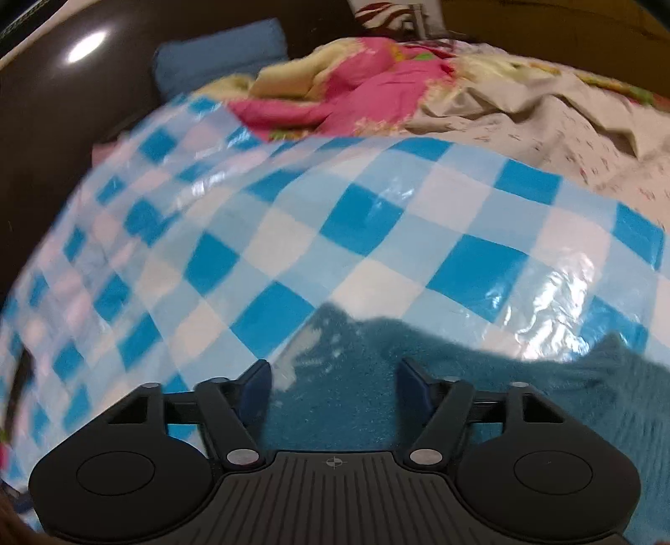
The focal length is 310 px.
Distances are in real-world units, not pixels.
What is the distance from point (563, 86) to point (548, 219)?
12.02 inches

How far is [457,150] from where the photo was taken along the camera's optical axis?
0.841 feet

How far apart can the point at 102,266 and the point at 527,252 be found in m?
0.496

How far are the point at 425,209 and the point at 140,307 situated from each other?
30.6cm

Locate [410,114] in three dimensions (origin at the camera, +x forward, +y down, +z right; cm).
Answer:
(44.6, -28.9, 12.2)

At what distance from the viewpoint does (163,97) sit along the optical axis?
1.853 feet

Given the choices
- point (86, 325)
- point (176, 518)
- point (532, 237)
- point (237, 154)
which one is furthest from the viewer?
point (237, 154)

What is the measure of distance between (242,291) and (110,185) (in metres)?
0.361

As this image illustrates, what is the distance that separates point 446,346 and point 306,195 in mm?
186

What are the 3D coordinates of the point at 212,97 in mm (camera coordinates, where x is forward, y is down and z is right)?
(452, -346, -222)

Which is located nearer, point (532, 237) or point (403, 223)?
point (532, 237)

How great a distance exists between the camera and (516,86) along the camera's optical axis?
0.376m

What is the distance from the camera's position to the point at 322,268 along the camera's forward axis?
0.249 metres

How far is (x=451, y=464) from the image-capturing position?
0.056 meters

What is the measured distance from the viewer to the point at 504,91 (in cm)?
37.1

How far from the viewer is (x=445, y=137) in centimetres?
28.0

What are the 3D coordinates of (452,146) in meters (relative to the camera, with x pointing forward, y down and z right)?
(0.260, -0.136, 0.110)

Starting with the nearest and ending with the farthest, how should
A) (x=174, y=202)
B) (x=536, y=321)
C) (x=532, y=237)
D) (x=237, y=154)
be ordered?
(x=536, y=321) < (x=532, y=237) < (x=174, y=202) < (x=237, y=154)

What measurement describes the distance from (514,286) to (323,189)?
0.604 feet

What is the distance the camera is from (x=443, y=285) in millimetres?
205

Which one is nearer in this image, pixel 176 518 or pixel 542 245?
pixel 176 518

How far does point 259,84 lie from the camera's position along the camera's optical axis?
1.526ft

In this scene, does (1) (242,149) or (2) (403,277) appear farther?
(1) (242,149)
